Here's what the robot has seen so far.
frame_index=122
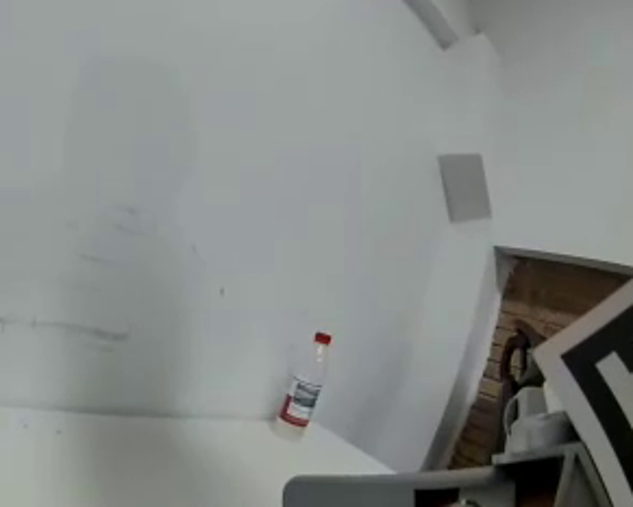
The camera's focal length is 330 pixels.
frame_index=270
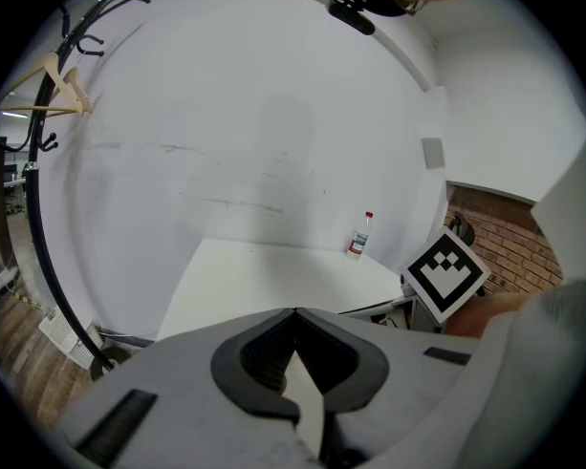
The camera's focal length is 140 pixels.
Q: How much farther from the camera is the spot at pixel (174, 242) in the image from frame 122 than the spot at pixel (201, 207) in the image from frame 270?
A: 8.6 centimeters.
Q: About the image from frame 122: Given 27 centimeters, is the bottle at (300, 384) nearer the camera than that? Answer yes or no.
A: No.
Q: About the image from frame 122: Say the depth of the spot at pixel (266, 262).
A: 68.0 centimeters.
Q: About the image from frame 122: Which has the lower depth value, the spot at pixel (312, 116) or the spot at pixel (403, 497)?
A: The spot at pixel (403, 497).
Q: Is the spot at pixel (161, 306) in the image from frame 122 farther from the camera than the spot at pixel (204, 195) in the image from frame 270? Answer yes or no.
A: Yes.
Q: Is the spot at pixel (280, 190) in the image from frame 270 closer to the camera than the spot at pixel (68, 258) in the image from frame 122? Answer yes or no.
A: No.
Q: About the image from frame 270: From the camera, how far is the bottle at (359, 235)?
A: 60.6 centimeters.
